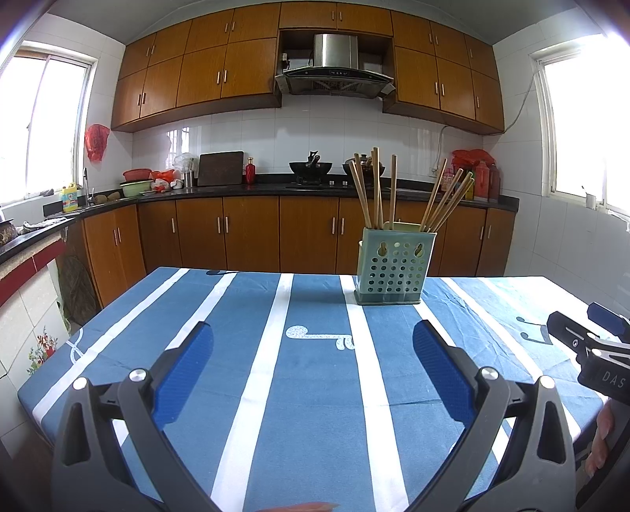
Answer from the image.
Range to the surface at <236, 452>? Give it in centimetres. Depth: 15.9 cm.
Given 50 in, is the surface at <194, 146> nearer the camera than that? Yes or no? no
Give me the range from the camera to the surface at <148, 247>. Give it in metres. Maybe 1.596 m.
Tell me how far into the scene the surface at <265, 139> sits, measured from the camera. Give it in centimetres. 189.8 cm, roughly.
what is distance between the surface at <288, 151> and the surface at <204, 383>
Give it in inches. Around 78.8 in, point to point.
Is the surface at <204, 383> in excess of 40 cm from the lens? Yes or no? no
